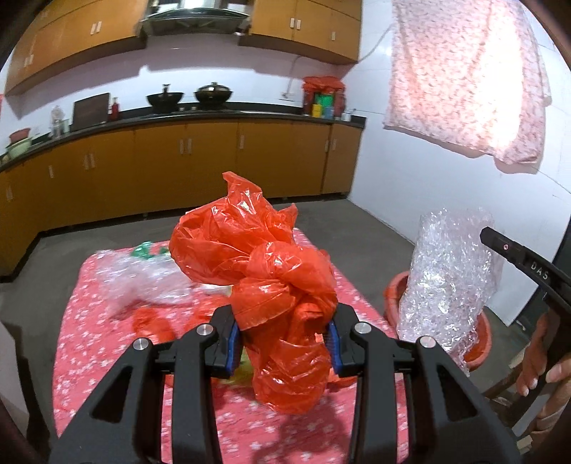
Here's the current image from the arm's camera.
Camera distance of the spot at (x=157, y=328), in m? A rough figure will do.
0.21 metres.
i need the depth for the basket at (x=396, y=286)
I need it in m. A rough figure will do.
0.39 metres.
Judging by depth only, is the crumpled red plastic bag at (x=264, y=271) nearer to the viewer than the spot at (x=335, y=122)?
Yes.
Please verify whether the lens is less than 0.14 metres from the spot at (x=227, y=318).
Yes.
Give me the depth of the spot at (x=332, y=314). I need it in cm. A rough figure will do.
9 centimetres.
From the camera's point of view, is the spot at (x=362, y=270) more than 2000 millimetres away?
No.
